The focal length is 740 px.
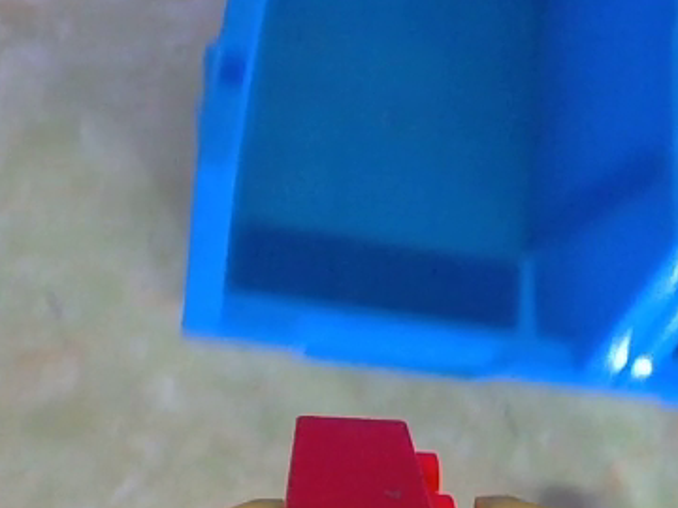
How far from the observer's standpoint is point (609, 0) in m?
0.285

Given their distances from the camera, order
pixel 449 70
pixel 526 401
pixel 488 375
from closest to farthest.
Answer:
pixel 488 375 → pixel 526 401 → pixel 449 70

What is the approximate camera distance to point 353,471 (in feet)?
0.297

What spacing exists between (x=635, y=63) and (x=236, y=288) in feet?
0.569

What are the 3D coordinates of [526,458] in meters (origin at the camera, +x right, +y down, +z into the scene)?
(0.079, 0.086, 0.308)

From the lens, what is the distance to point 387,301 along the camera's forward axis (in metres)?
0.310

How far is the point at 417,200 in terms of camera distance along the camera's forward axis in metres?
0.322

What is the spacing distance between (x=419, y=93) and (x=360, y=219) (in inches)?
2.63

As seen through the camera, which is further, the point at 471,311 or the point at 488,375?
the point at 471,311

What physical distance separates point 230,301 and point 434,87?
151 mm

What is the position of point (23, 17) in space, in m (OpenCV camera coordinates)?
(-0.132, -0.099, 0.317)

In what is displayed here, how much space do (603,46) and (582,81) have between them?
0.018m

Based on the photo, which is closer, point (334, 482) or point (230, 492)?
point (334, 482)

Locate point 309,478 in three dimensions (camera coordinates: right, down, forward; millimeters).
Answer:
(-3, 27, 88)

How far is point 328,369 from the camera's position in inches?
11.92

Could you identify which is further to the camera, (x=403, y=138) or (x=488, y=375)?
(x=403, y=138)

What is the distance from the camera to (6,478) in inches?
10.80

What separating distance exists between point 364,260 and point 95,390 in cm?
11.8

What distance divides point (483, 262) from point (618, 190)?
0.080 m

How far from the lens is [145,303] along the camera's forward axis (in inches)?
11.71

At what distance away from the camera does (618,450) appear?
1.034 feet

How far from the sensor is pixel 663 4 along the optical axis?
9.60 inches

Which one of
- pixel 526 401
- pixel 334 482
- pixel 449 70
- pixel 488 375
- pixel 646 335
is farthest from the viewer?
pixel 449 70
